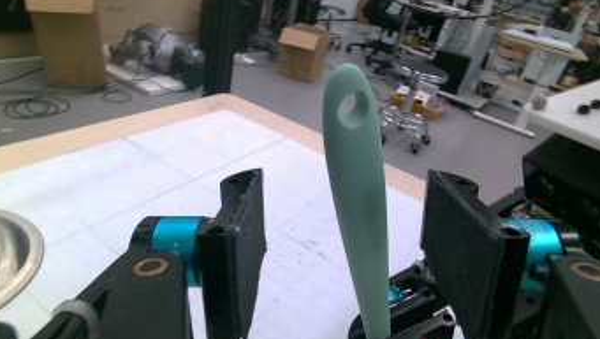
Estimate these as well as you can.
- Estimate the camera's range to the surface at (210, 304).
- Approx. 0.08m.
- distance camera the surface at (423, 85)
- Approx. 2.87m.
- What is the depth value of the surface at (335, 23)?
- Approx. 3.98m.
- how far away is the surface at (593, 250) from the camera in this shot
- Approx. 0.15m.
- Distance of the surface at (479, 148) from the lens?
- Approx. 2.54m.
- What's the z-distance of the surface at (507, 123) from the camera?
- Approx. 3.03m.
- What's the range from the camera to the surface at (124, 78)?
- Approx. 2.31m.
